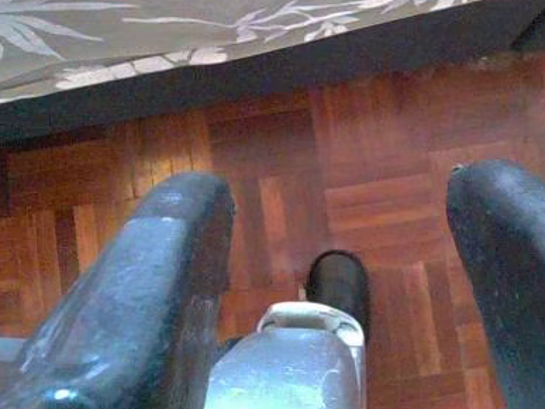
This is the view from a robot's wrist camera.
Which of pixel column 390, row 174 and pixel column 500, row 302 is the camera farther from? Pixel column 390, row 174
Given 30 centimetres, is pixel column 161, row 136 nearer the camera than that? No
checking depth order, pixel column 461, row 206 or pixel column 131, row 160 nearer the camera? Pixel column 461, row 206
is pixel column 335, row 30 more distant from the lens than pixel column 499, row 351 Yes
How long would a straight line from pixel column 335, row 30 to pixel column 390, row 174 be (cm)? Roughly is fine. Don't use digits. Twenty-nine centimetres
